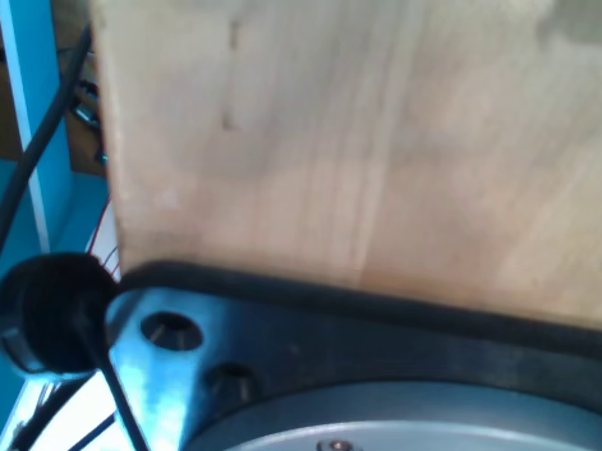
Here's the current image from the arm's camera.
[INFO] true distance pixel (22, 387) to pixel (426, 231): 96.4 cm
[INFO] true distance pixel (600, 314) to pixel (582, 60): 5.1 cm
[INFO] true distance pixel (371, 35) to pixel (591, 24): 2.7 cm
[INFO] pixel (22, 387) depth: 98.9 cm
[INFO] pixel (371, 35) depth (from camera): 10.3 cm
[INFO] camera-to-pixel (263, 377) distance: 15.0 cm
